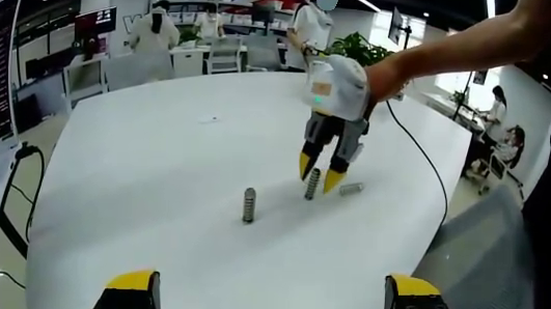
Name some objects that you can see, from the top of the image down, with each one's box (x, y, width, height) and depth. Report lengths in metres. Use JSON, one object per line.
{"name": "black computer monitor", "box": [251, 3, 24, 22], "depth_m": 3.331}
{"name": "green potted plant", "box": [180, 27, 20, 20], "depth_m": 2.830}
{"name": "green potted plant", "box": [329, 32, 63, 35], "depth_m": 0.759}
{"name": "gray mesh chair", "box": [245, 34, 37, 38], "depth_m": 2.162}
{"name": "gray mesh chair", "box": [208, 36, 33, 39], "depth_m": 2.735}

